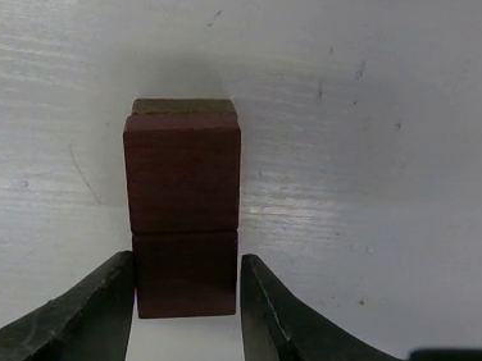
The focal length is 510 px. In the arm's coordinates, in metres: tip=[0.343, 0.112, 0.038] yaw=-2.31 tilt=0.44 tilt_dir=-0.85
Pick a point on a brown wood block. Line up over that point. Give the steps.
Brown wood block: at (186, 272)
Where the gripper would land: (185, 265)
Gap right in the picture ≈ 0.001 m
Gap up in the picture ≈ 0.001 m
Picture right, in the arm's axes = (cos(yaw), sin(yaw)) = (cos(-2.31), sin(-2.31)) = (-0.674, -0.739)
Picture up, in the arm's axes = (-sin(yaw), cos(yaw)) = (0.739, -0.674)
Move = gap right × picture right + gap up × picture up = 0.001 × (-0.674, -0.739) + 0.001 × (0.739, -0.674) = (0.000, -0.001) m
Target = tip + move = (0.343, 0.112) + (0.000, -0.001) = (0.343, 0.111) m
Length of the move = √(0.000² + (-0.001)²) = 0.001 m
Lined up before the move (within 0.02 m)? 0.001 < 0.02, so yes
